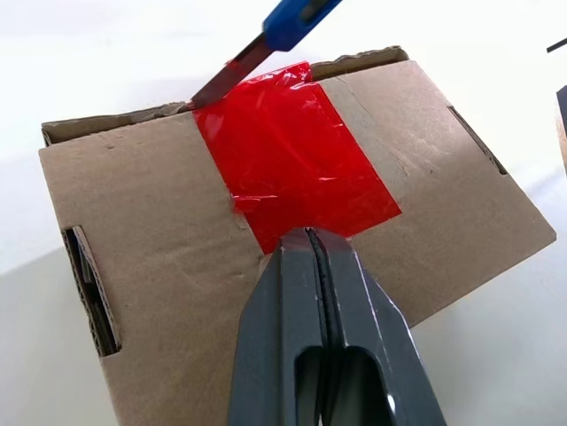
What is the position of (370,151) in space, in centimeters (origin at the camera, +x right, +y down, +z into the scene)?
(3.3, -2.4, 13.2)

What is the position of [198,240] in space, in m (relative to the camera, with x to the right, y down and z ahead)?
(-0.025, 0.008, 0.103)

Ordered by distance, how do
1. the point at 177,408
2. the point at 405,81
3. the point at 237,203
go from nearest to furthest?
the point at 177,408
the point at 237,203
the point at 405,81

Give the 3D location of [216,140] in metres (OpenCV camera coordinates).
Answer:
(-0.023, -0.026, 0.121)

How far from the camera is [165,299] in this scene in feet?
0.30

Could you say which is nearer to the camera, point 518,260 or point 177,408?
point 177,408

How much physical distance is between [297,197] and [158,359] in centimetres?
6.3

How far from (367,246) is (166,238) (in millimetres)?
62

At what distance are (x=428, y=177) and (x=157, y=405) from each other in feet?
0.37

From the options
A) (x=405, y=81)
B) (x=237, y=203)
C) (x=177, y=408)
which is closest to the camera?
(x=177, y=408)

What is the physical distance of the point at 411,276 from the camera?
0.363 feet

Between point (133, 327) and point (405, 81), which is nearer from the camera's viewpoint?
point (133, 327)

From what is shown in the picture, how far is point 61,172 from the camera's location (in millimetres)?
106

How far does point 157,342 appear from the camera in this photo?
0.283 ft

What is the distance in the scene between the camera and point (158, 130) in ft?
0.39

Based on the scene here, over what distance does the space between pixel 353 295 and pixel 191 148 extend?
7.8 cm

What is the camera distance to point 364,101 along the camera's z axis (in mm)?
144

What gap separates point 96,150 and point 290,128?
6.6cm

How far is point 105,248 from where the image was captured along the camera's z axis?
0.320 feet

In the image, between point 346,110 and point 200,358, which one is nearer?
point 200,358

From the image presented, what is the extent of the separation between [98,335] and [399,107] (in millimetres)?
135

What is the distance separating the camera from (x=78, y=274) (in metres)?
0.10

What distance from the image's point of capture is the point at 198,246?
102mm
